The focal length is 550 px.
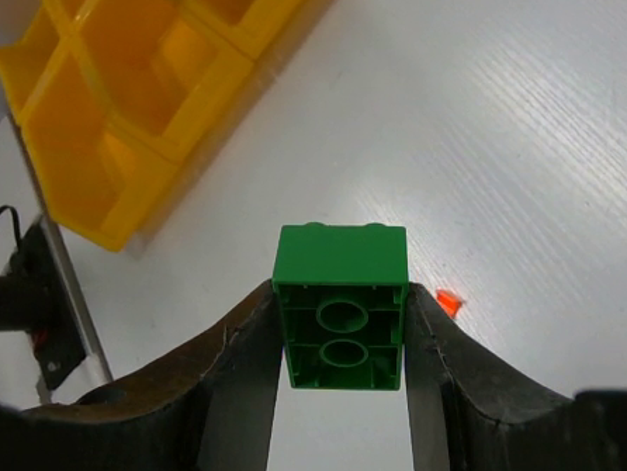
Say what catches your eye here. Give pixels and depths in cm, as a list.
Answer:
- green brick (342, 260): 13.3 cm

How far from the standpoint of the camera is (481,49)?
367 millimetres

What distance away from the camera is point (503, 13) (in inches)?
14.13

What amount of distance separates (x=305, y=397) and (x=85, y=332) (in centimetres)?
30.6

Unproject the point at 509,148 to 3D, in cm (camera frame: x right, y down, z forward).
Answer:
(12.7, -5.7, 34.8)

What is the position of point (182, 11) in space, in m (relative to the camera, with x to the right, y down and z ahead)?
(-0.105, -0.180, 0.448)

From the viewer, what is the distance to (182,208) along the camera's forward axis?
1.797 ft

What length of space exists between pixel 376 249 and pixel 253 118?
15.21 inches

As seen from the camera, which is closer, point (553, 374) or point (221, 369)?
point (221, 369)

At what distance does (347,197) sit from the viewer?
0.424m

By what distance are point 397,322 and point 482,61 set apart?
28.0 cm

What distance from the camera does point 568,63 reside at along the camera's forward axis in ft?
1.078

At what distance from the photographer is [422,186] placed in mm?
385

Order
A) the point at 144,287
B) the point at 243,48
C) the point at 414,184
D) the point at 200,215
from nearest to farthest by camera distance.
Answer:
the point at 414,184, the point at 243,48, the point at 200,215, the point at 144,287

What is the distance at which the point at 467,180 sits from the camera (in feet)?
1.193

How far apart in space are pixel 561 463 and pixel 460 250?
33.6cm

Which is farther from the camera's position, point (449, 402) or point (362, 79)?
point (362, 79)

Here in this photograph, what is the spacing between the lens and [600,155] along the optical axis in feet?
1.022
